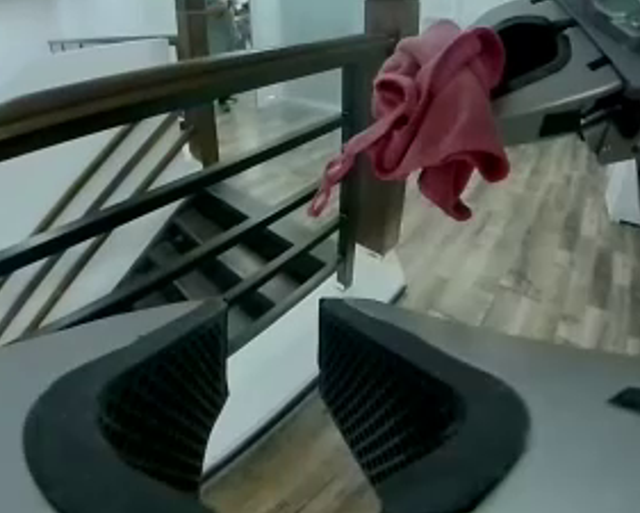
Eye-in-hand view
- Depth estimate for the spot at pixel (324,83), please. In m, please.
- 3.57 meters
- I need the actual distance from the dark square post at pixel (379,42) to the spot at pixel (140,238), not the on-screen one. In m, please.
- 1.98 meters
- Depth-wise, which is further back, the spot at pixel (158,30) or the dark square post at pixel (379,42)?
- the spot at pixel (158,30)
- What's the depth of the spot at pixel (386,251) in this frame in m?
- 1.55 meters
